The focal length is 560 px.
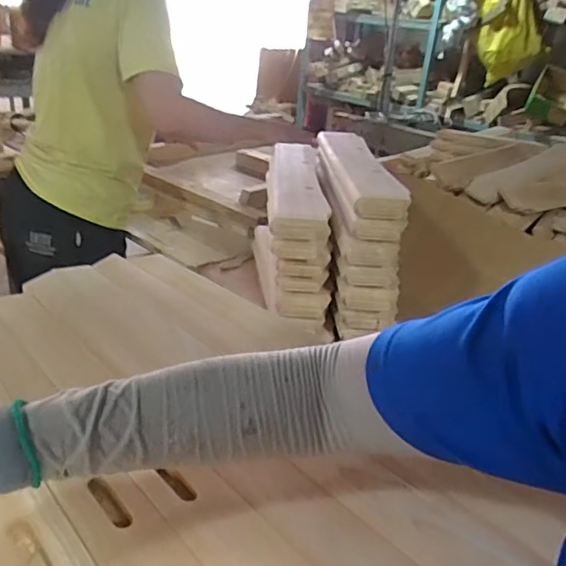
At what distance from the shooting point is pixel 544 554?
1.427 ft

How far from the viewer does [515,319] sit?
0.284 m

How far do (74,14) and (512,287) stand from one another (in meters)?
1.140

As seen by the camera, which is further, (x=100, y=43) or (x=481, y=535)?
(x=100, y=43)

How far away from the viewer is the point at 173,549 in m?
0.408

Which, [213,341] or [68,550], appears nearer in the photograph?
[68,550]

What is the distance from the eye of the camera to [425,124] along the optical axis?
2475 mm

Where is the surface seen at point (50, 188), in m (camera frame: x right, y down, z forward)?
(-0.509, -0.208, 1.201)

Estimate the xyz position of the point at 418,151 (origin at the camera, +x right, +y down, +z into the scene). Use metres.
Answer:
(0.415, -0.402, 1.697)

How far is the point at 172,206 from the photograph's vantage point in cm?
151.1

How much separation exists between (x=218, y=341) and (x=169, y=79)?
2.094ft

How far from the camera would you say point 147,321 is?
0.690m

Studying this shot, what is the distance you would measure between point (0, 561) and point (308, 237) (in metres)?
0.513

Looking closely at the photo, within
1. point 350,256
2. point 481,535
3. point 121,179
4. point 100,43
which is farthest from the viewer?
point 121,179

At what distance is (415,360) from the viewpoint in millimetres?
322

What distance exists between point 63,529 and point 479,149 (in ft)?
5.254

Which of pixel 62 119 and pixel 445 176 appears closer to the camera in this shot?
pixel 62 119

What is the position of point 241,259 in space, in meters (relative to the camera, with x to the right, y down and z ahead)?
(-0.089, -0.051, 1.194)

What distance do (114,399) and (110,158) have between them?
106.2 cm

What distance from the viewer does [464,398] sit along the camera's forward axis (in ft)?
0.986

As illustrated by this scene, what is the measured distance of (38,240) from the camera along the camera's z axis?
3.952 ft

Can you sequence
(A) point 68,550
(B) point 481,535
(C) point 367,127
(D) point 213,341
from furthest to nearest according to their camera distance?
(C) point 367,127 → (D) point 213,341 → (B) point 481,535 → (A) point 68,550

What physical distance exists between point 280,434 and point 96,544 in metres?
0.170
